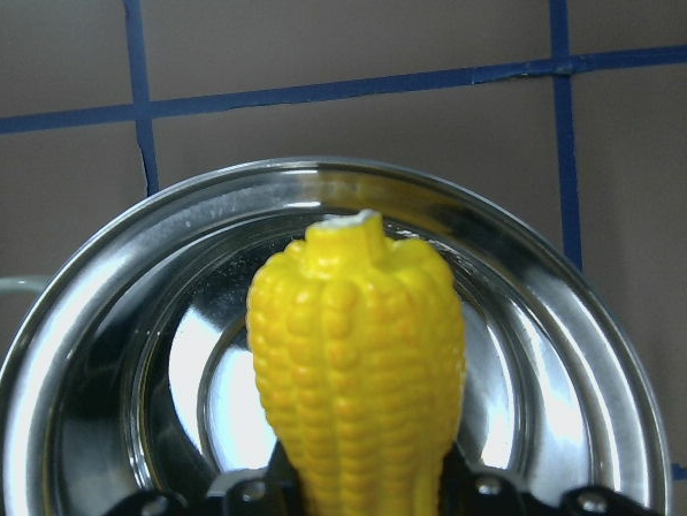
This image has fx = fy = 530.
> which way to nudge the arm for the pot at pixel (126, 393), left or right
left
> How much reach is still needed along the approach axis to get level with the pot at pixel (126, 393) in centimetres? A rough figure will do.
9
